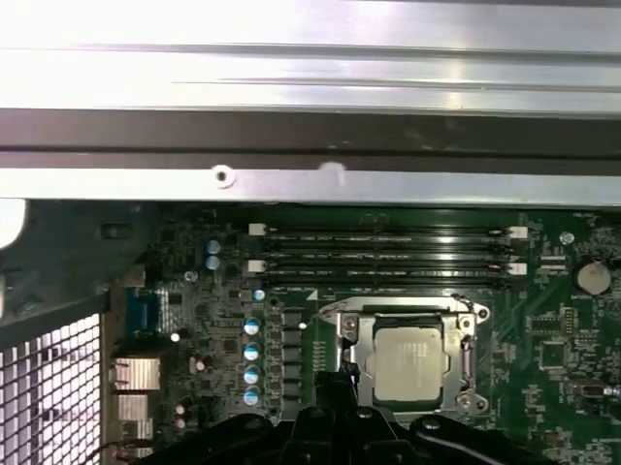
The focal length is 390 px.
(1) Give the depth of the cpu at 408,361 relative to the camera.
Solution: Maybe 0.226 m.
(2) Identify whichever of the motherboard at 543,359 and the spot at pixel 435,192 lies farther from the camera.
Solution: Farther: the motherboard at 543,359
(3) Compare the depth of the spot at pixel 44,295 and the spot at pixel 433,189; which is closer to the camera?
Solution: The spot at pixel 433,189 is closest.
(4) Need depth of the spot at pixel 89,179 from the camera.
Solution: About 0.081 m from the camera.
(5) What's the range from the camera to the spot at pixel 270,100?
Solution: 0.250 m or so.
